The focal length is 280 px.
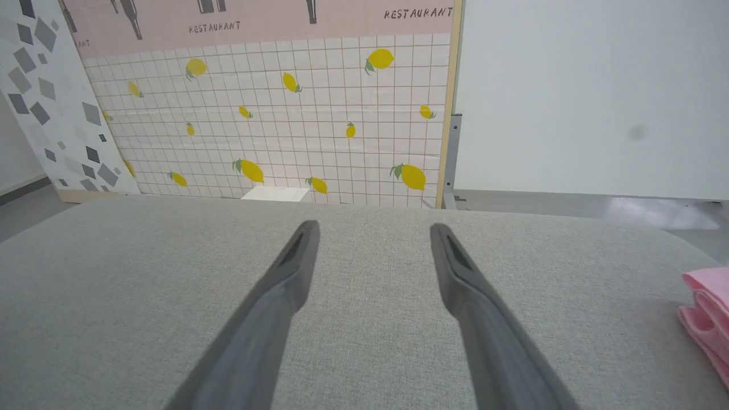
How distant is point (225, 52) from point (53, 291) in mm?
780

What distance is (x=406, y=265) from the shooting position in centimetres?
31.5

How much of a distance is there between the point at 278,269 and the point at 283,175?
3.195ft

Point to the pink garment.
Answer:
(704, 308)

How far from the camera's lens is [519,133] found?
0.96 meters

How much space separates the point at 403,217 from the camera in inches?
16.31

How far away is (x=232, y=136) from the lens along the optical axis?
0.97 metres

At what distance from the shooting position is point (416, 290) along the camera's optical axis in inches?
11.04

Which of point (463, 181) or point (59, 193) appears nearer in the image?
point (463, 181)

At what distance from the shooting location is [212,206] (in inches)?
18.71

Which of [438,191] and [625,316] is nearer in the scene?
[625,316]

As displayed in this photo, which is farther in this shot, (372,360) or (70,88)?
(70,88)

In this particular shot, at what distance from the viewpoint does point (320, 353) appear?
22.8 centimetres

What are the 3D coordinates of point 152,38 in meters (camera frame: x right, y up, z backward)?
(-0.663, 0.519, -0.852)

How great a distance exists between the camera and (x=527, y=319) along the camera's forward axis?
0.24 m

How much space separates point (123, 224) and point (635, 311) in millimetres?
653

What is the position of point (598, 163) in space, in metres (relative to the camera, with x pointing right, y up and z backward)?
(0.807, 0.140, -0.958)

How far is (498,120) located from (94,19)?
1353mm
